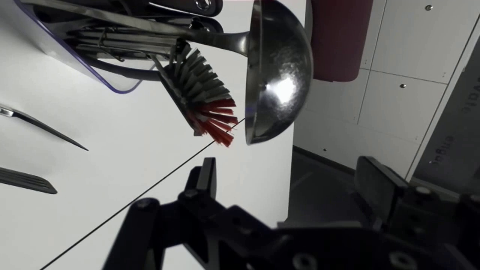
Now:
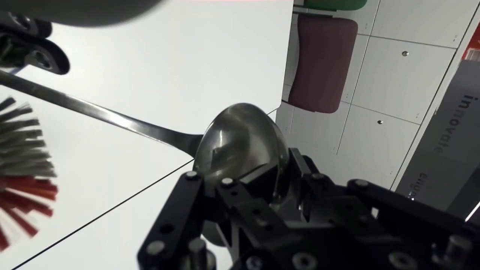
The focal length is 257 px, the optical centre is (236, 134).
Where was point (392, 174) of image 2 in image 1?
[418, 139]
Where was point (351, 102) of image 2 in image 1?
[371, 68]
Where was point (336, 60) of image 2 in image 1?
[354, 24]
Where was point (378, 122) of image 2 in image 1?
[401, 86]
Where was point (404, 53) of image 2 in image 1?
[427, 7]
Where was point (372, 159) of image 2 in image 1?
[395, 126]
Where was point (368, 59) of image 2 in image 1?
[387, 19]
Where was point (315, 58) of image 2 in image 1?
[330, 23]
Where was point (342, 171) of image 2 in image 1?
[364, 141]
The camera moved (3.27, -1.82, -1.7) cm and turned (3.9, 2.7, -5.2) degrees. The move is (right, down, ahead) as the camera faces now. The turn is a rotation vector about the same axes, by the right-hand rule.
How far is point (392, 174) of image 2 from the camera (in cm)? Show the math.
In image 1: (418, 139)
Lens distortion: small
Without the rotation = (418, 139) rotated by (-3.9, -2.7, 5.2) degrees = (399, 172)
Shift in x = 399 - 392 = 7 px, too small to triangulate
Depth ≈ 154.1 cm
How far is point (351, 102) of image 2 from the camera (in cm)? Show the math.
In image 1: (371, 68)
Lens distortion: small
Without the rotation = (371, 68) rotated by (-3.9, -2.7, 5.2) degrees = (359, 99)
Shift in x = 359 - 351 = 8 px, too small to triangulate
Depth ≈ 151.9 cm
